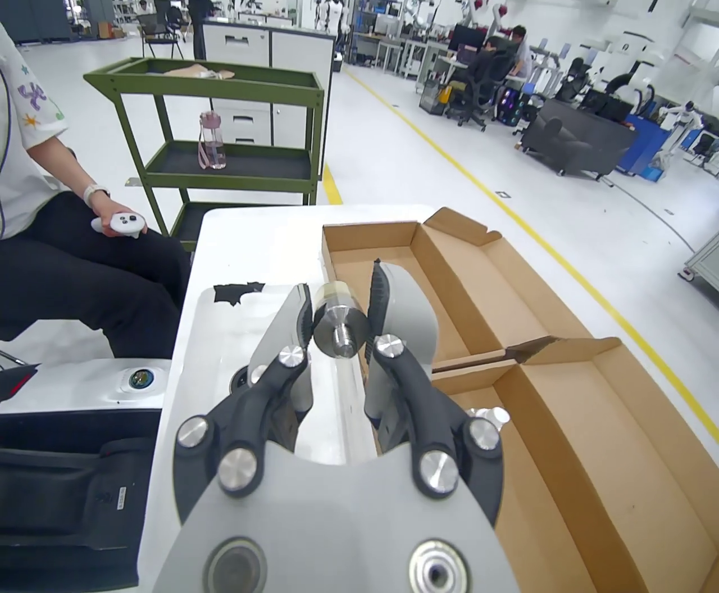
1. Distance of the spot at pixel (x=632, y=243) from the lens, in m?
2.149 m
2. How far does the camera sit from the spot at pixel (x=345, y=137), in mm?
2701 mm
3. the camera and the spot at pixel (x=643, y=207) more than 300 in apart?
no
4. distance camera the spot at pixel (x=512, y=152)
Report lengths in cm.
328.1 cm
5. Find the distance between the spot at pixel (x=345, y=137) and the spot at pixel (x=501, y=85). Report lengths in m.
2.886 m
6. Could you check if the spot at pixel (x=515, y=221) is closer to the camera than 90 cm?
no
